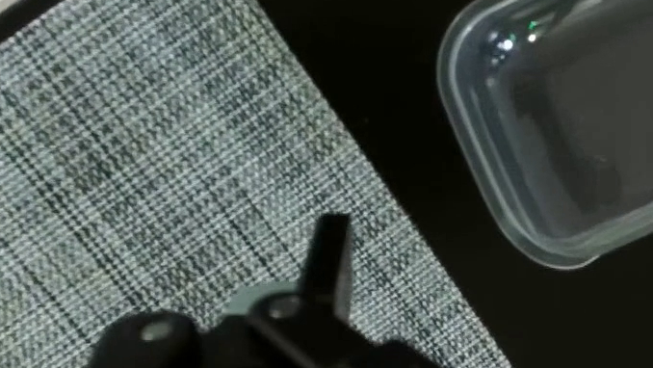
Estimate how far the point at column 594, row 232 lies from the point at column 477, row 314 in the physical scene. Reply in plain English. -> The distance is about 4.8 cm.
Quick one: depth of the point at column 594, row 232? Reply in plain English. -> That's 22.6 cm.
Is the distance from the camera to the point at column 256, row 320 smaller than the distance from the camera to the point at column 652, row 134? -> yes
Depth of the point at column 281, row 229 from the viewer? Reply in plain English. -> The point at column 281, row 229 sits about 22.4 cm away.
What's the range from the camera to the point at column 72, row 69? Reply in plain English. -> Somewhere near 21.1 cm.
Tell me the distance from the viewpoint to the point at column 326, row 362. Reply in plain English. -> Roughly 9.6 cm from the viewpoint.
